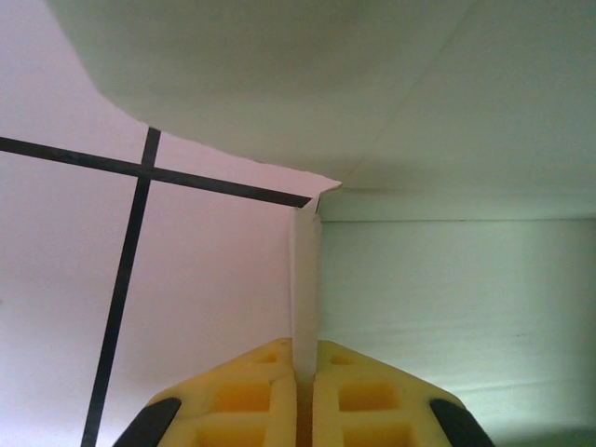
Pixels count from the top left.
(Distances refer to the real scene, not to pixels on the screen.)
[request] How much is the distance from point (410, 155) to point (486, 330)?
[reply] About 6.2cm.
[request] What distance is point (327, 159) from the camera at?
[reply] Roughly 11.4cm.
[request] Looking at this photo, what's the depth of point (477, 182)?
[reply] About 11.5cm from the camera.
[request] Is point (397, 403) further away from the camera than point (486, 330)? Answer yes or no.
[reply] No
[request] Guess how far point (410, 155) is from the lens.
[reply] Roughly 11.2cm.
[request] Quick check: how far is point (397, 403) from point (74, 285)?
[reply] Close to 9.2cm.
